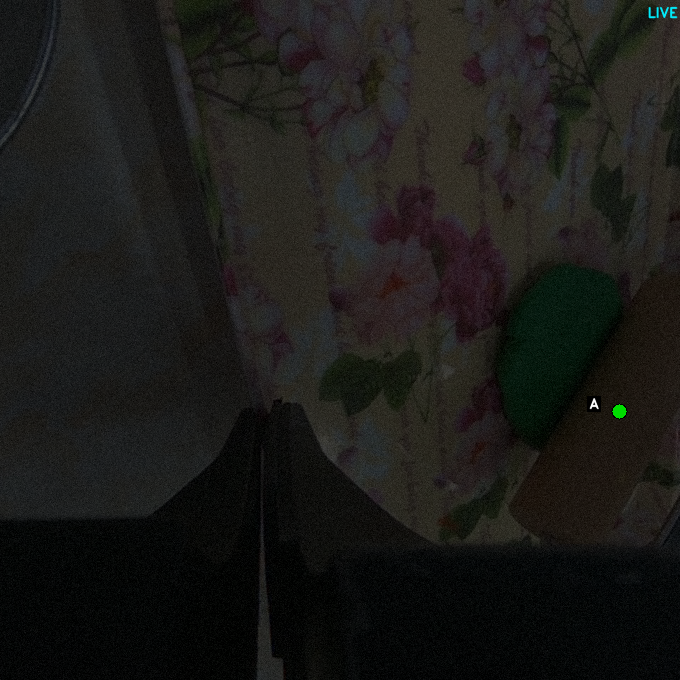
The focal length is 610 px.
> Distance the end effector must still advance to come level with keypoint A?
1.3 inches
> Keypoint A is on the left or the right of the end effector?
right
